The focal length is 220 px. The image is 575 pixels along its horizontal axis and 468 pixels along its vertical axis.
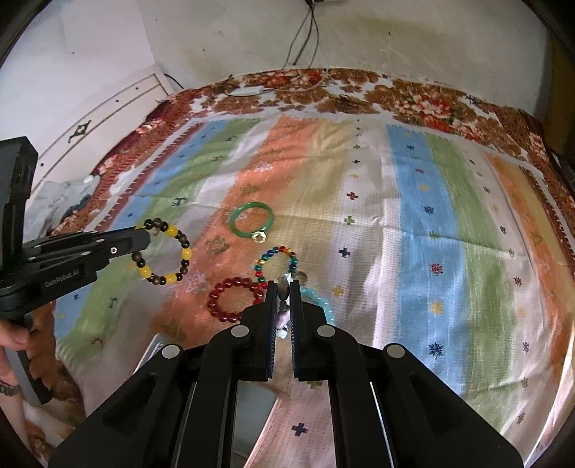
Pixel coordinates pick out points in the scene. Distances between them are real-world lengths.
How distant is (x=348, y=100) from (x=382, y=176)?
0.448m

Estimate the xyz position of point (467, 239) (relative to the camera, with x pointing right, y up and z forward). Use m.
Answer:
(0.305, -0.008, 0.285)

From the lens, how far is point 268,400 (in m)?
0.140

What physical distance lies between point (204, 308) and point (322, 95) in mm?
782

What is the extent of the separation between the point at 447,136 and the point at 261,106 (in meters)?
0.645

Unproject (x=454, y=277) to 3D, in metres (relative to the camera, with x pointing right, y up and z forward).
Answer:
(0.242, -0.062, 0.252)

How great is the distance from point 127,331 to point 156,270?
0.372ft

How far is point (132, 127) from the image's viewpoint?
80.7cm

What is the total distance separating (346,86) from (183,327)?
2.988ft

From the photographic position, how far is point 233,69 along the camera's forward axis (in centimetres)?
87.4

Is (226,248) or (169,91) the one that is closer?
(226,248)

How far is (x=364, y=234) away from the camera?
1.039 ft

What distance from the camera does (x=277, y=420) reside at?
6.78 inches

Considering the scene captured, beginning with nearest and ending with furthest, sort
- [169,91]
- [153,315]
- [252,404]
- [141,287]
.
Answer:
[252,404] → [153,315] → [141,287] → [169,91]

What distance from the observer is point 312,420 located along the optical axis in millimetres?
169

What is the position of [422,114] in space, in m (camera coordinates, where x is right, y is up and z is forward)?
(0.455, 0.402, 0.570)

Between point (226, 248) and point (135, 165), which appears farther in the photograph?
point (135, 165)

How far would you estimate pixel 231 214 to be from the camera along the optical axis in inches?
15.13

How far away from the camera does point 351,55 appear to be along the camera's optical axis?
693mm

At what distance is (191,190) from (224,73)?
874 millimetres

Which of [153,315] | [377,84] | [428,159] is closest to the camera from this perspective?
[153,315]

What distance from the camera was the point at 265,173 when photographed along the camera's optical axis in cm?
44.5

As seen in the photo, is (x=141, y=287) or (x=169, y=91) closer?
(x=141, y=287)
